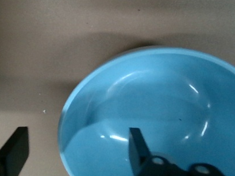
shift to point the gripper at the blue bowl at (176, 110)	7.9 centimeters to the right and 2.0 centimeters up
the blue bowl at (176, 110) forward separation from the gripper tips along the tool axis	2.0 centimeters
